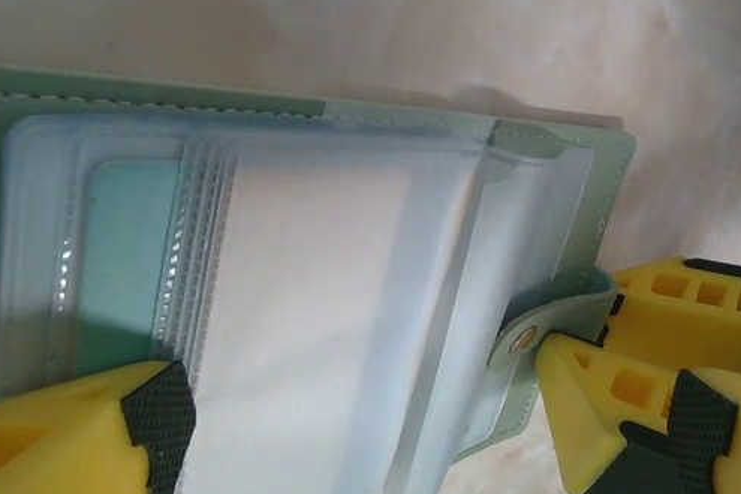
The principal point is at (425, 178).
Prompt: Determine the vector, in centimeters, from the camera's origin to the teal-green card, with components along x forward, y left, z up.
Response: (8.2, 4.3, -1.0)

